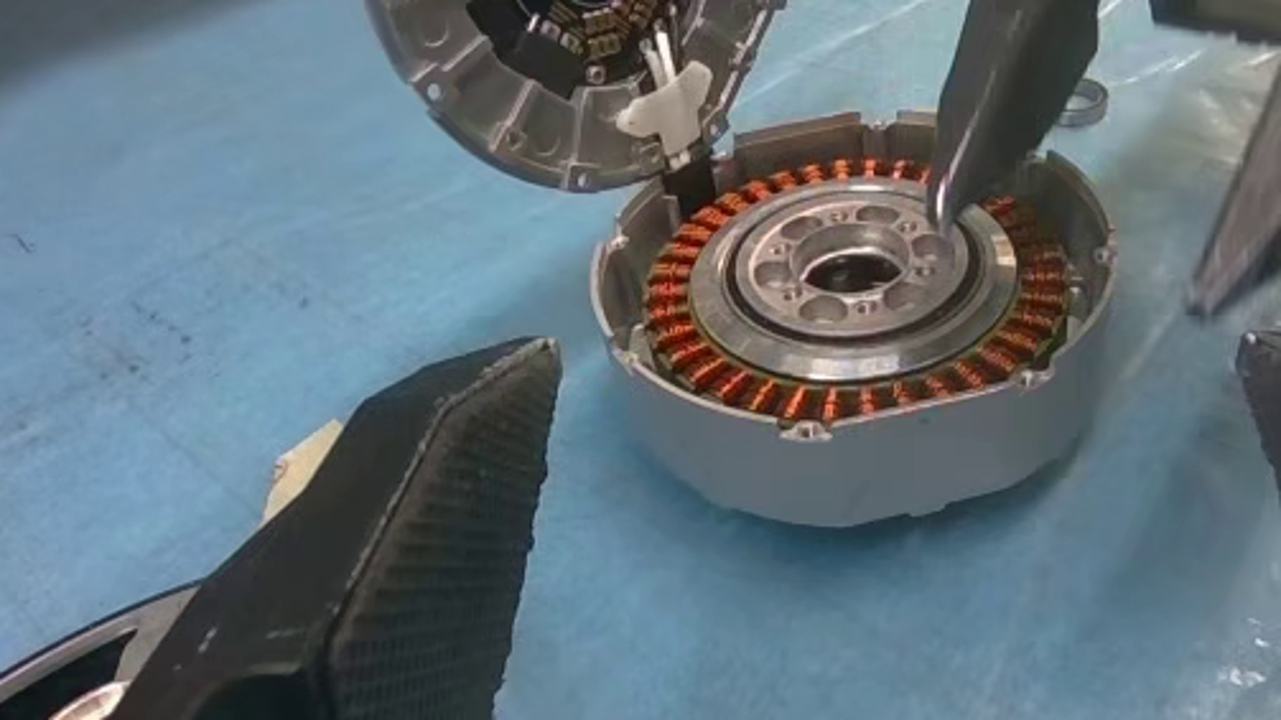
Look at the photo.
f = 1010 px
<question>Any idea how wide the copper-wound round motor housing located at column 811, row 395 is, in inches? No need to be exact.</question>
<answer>Close to 3 in.</answer>
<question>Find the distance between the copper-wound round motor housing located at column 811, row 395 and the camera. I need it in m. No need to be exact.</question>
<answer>Close to 0.16 m.</answer>
